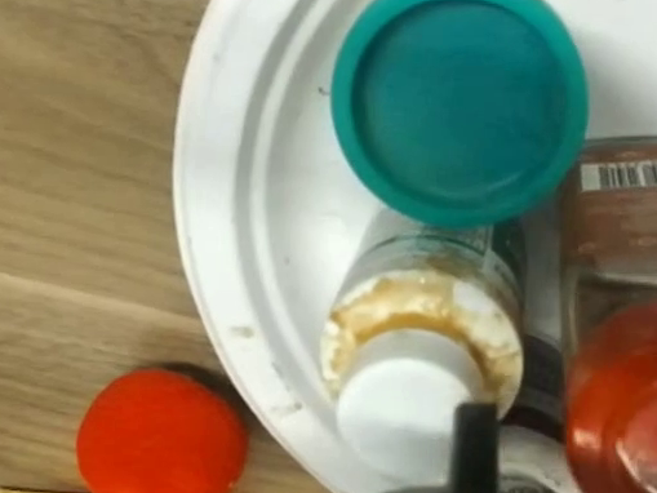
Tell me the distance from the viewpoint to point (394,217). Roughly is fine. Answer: approx. 8 in
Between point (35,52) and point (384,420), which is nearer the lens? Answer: point (384,420)
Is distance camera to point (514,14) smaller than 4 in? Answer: no
